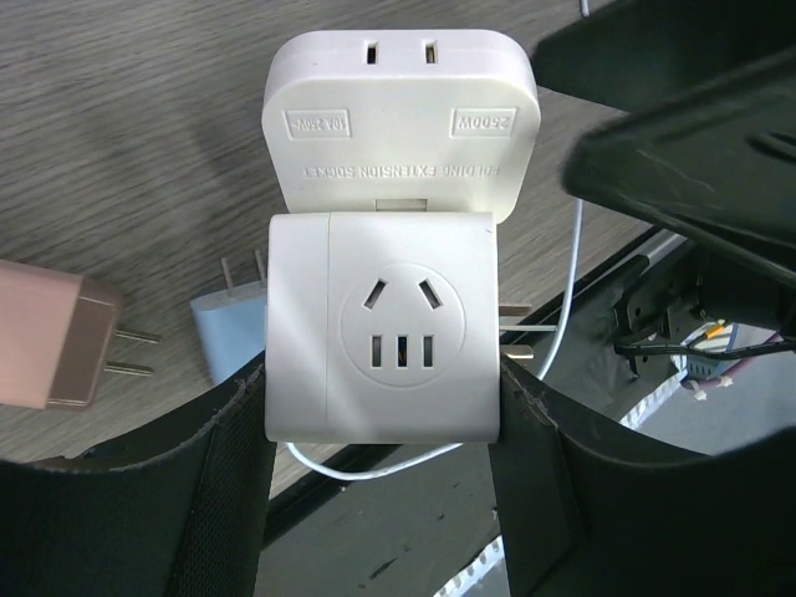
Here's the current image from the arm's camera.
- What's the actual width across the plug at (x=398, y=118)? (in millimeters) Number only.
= 42
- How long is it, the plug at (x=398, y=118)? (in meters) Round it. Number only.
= 0.06
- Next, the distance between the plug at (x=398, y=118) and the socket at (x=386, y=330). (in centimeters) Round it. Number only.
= 5
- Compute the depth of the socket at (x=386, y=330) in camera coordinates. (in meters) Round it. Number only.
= 0.12
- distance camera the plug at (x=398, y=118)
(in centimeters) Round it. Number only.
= 11
